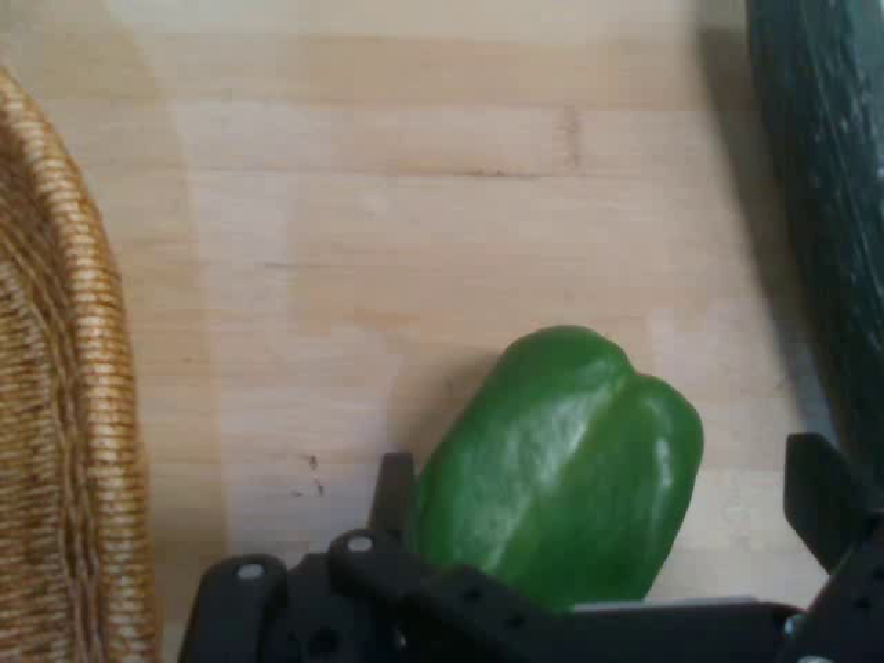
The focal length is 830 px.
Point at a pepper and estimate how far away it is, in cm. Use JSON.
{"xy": [557, 486], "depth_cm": 20.3}
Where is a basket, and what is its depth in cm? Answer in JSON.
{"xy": [75, 544], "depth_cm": 25.2}
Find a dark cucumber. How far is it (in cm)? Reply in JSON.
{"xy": [818, 49], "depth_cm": 23.5}
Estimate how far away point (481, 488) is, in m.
0.20
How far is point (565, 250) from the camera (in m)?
0.28
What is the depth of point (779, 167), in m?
0.26
